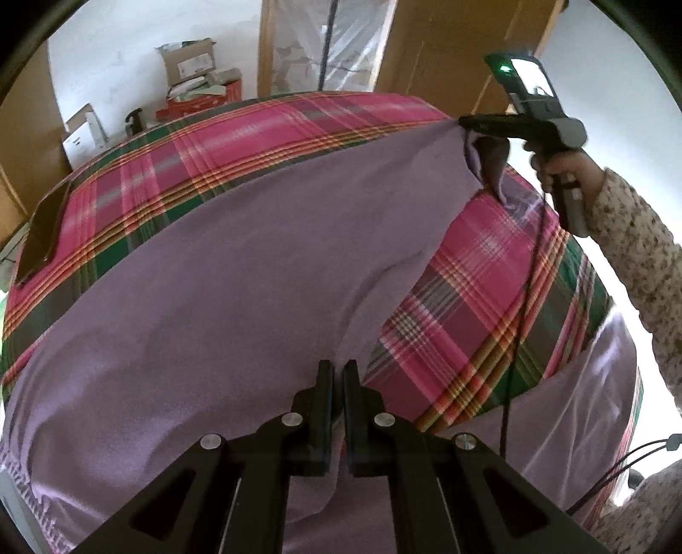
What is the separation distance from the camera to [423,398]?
0.148 meters

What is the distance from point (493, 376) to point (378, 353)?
0.091 metres

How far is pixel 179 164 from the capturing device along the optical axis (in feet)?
0.702

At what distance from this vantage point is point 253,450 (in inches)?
2.47

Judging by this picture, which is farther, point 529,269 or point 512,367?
point 529,269

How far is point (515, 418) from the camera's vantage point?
13.9 cm

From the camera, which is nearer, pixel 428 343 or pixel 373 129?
pixel 428 343

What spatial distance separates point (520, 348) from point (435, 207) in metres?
0.146

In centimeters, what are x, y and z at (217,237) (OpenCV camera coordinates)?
(-8.7, -4.4, 17.0)

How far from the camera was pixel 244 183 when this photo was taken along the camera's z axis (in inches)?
8.19

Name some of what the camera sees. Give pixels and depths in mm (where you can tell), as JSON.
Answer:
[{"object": "lilac garment", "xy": [222, 273], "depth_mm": 157}, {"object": "dark flat phone-like slab", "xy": [43, 230]}, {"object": "black cable", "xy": [522, 315]}, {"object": "floral sleeve", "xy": [635, 239]}]

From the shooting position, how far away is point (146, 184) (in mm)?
196

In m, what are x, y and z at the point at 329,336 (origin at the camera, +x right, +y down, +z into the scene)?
(-0.005, 0.021, 0.148)

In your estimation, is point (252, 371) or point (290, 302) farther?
point (290, 302)

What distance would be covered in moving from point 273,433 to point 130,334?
126 millimetres

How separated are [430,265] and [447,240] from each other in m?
0.040

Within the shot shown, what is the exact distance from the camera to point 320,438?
71mm

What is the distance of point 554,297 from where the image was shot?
211mm
